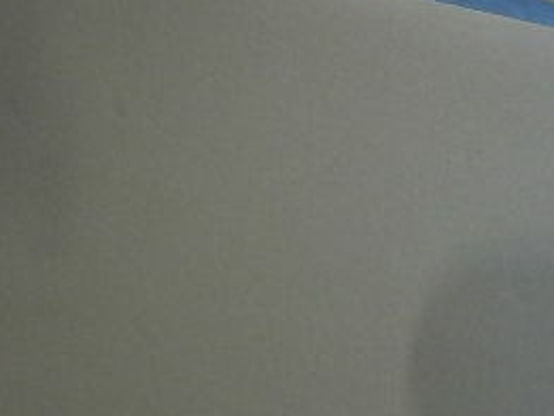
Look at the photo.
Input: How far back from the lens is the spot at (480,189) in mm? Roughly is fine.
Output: 358
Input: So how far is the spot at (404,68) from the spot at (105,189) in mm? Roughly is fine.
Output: 114
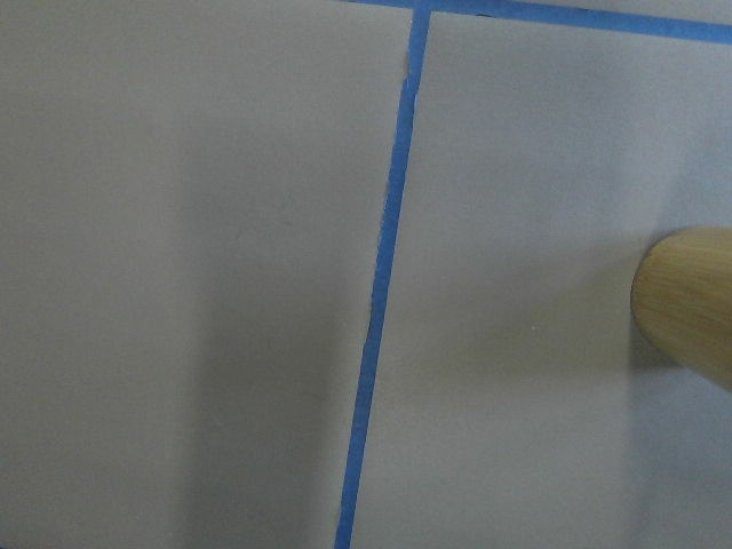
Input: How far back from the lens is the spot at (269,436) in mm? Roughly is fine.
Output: 339
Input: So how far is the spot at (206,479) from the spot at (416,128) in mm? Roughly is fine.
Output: 261
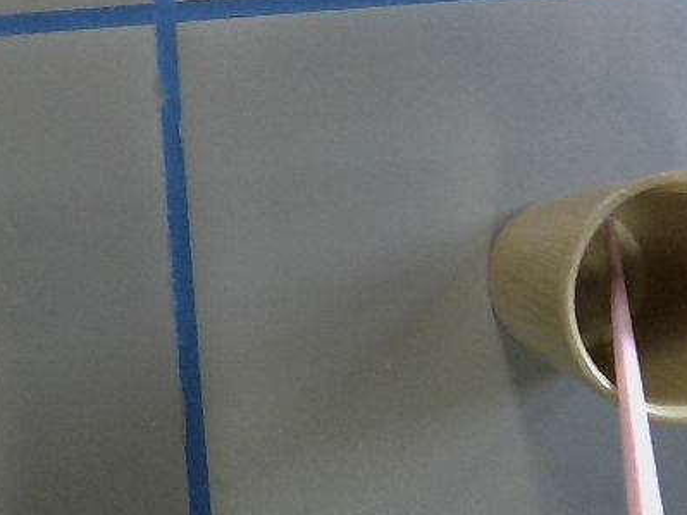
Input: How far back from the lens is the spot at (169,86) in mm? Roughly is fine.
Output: 381
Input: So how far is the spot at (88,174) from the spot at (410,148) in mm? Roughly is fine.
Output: 154
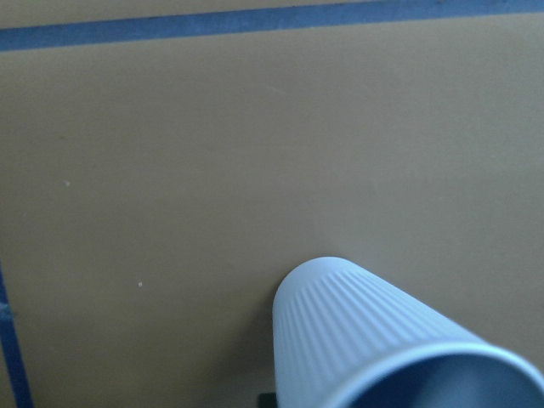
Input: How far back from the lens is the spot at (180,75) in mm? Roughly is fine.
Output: 184
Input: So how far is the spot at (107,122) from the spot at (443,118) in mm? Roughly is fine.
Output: 161
